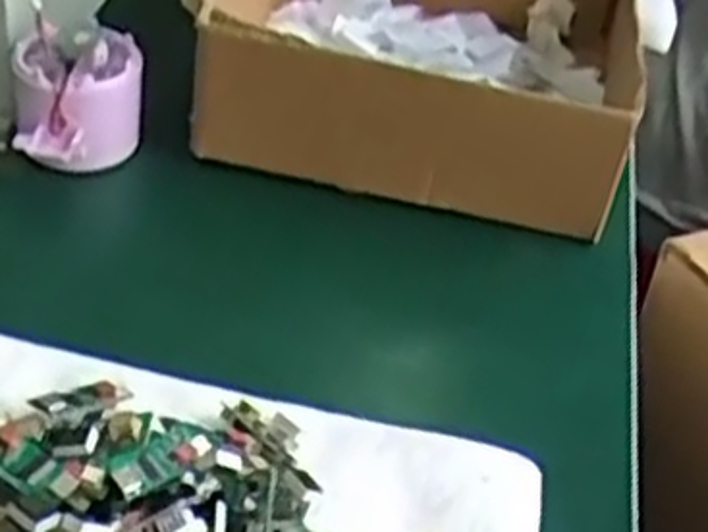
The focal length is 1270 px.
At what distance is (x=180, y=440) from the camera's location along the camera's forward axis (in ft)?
1.38

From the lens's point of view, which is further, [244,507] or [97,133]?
[97,133]

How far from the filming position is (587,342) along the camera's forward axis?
2.048ft

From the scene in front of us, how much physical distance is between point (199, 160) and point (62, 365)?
0.526 ft

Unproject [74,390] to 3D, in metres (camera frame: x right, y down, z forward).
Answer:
(-0.097, 0.043, 0.447)

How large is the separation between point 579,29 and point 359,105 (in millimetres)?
208

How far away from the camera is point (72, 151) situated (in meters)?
0.55

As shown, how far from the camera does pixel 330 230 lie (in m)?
0.61

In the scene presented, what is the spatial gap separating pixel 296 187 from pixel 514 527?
0.22 m

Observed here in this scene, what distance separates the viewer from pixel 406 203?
1.933 ft

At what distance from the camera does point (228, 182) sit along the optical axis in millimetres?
602

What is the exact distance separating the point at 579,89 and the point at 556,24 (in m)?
0.05

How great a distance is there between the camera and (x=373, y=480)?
44.8 centimetres

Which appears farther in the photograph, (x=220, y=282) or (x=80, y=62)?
(x=220, y=282)

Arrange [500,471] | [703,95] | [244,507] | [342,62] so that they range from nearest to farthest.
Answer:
1. [244,507]
2. [500,471]
3. [342,62]
4. [703,95]

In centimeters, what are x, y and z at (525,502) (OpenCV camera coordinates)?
(6.0, 8.3, 44.6)

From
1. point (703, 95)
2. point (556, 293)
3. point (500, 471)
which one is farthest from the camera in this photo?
point (703, 95)

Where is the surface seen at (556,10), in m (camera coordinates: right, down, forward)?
(0.112, -0.141, 0.698)

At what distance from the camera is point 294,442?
1.485 feet

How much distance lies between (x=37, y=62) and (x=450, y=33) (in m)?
0.23

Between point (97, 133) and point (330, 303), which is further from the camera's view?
point (330, 303)

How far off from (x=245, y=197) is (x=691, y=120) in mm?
513

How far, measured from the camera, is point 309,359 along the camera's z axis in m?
0.65
